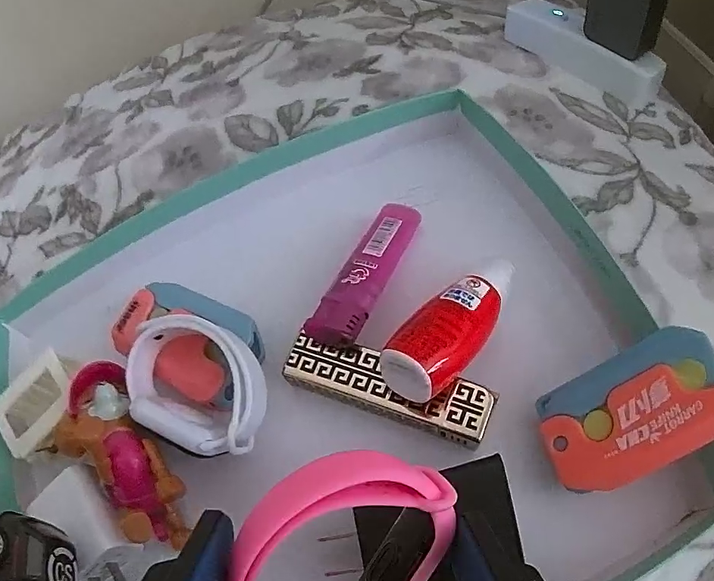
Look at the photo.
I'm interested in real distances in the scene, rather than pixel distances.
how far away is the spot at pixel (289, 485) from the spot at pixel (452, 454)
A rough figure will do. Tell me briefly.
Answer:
I get 9 cm.
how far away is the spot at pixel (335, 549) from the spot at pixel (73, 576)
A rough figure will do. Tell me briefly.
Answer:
I get 10 cm.
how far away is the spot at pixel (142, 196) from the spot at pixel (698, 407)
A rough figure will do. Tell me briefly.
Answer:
I get 30 cm.
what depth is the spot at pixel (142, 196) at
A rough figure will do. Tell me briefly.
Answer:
27 cm or so.
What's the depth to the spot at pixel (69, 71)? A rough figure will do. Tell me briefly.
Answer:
Somewhere near 40 cm.
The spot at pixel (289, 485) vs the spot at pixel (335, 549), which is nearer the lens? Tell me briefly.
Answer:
That's the spot at pixel (289, 485).
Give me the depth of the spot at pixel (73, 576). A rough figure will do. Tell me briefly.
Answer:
Depth: 12 cm.
